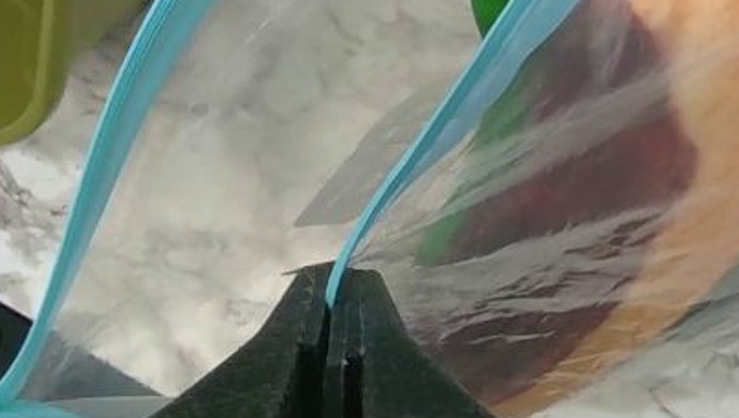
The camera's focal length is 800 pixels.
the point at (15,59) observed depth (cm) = 40
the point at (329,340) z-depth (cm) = 11
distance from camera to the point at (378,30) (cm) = 42
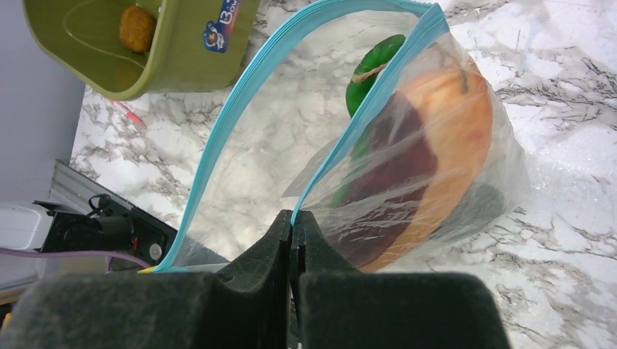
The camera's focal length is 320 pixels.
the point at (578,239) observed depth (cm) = 29
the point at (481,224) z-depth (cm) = 31
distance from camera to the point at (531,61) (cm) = 31
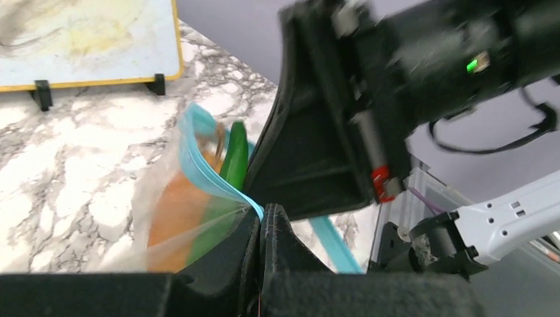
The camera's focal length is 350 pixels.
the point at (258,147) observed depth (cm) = 19
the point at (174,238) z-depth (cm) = 19
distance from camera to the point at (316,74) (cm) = 15
